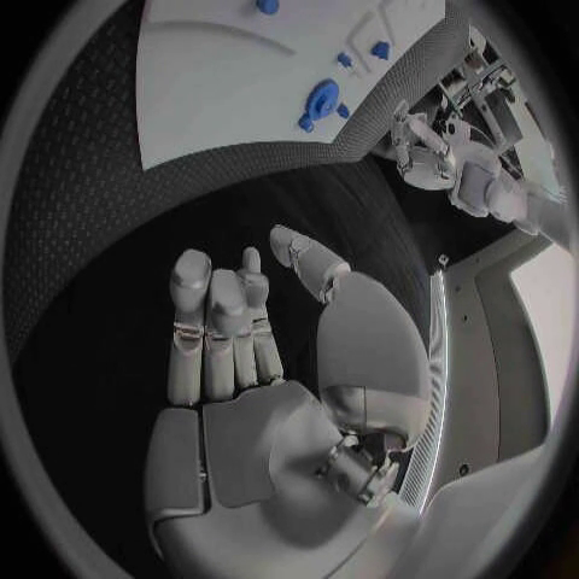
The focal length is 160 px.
Along the camera's viewing axis, the spot at x=346, y=141 is 38.4 cm out.
The Euclidean distance from the spot at x=252, y=161 to the spot at x=200, y=144 measures 10.7 cm.
Looking through the camera, the spot at x=284, y=134 is about 21.8 cm away.
The distance between the camera and the spot at x=159, y=192 comes out to 14.7 cm.
The depth at the spot at x=221, y=113 is 12.4 cm.
The spot at x=200, y=144 lies at roughly 13.9 cm from the camera.
